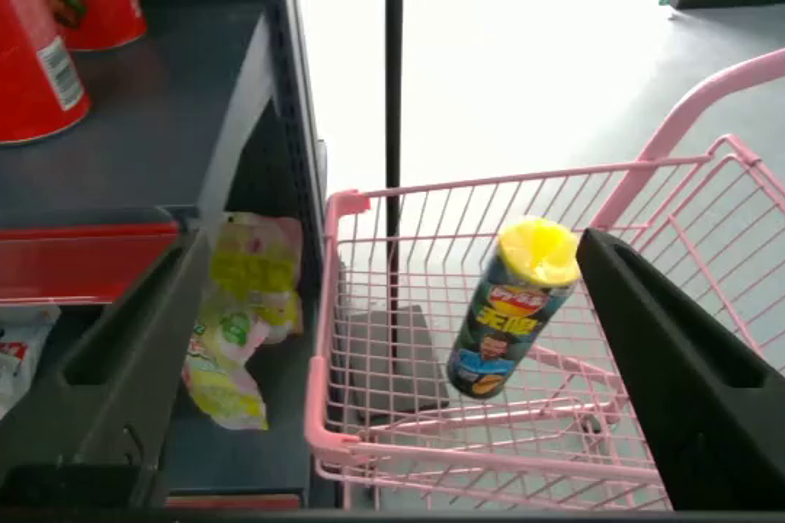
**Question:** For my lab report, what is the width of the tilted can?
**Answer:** 6.7 cm

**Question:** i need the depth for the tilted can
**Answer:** 40.7 cm

